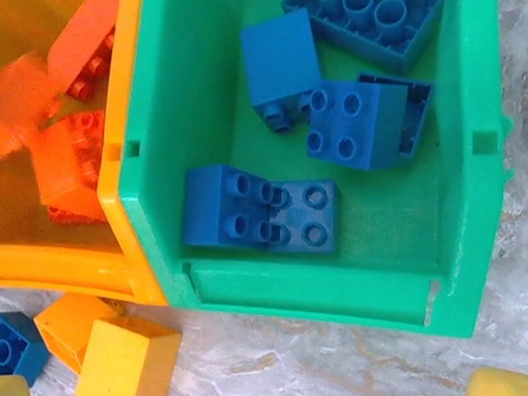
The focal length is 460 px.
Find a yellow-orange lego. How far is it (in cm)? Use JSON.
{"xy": [130, 358], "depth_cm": 20.7}
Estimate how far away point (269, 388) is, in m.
0.214
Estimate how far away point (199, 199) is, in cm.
18.2
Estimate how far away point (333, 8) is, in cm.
20.6
